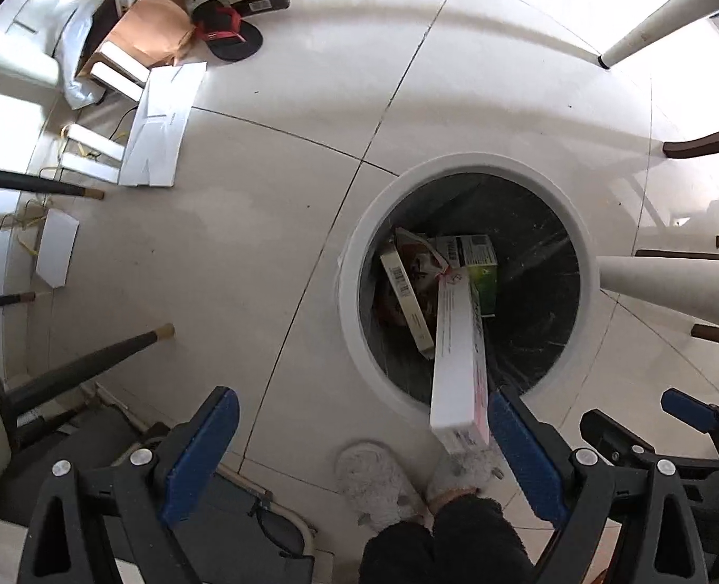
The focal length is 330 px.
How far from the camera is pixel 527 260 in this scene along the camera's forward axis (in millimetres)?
330

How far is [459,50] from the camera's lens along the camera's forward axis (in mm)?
458

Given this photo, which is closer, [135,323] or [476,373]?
[476,373]

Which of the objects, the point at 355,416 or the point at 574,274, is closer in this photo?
the point at 574,274

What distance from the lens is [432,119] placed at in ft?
1.551

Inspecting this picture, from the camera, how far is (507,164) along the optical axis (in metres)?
0.234

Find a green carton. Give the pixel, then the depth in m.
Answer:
[483,276], 0.357 m

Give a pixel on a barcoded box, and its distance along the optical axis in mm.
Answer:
(404, 282), 324 mm

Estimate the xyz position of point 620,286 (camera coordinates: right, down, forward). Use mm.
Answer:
(340, -9, 323)

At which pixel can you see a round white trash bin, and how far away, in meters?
(465, 166), 0.236 meters

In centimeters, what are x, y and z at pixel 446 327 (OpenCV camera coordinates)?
(8.0, 3.2, 28.9)

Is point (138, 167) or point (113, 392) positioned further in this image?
point (113, 392)

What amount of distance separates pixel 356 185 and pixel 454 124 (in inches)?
7.90

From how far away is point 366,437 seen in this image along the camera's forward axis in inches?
20.56

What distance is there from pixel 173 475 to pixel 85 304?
0.678 meters

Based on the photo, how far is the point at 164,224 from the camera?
0.484 meters

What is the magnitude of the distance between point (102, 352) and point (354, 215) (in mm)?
413

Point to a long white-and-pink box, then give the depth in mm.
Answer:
(459, 361), 250 mm

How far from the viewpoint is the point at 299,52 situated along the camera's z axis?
0.458 m

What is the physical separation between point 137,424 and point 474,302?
0.639m

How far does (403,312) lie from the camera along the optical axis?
0.340 meters
